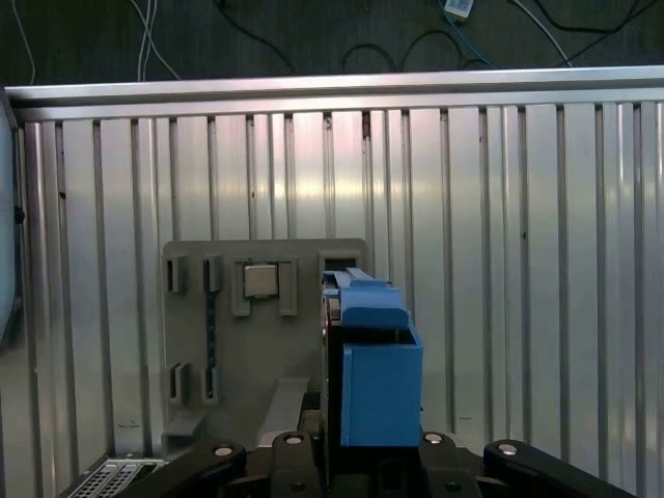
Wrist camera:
Q: The arm must reach the small square chip seen at column 259, row 280, starting from the disk; which direction across the image is that, right or left?
A: left
Q: Would the fixture plate seen at column 191, row 342 get closer to the centre if the camera's view shifted left?
A: yes
Q: If your gaze crosses the photo side to side and lands on the disk later than the small square chip seen at column 259, row 280, which edge is it heading toward, right or left?
A: right
Q: Which way should the camera pan to bring the fixture plate seen at column 191, row 342 to the centre of the view, right or left?
A: left
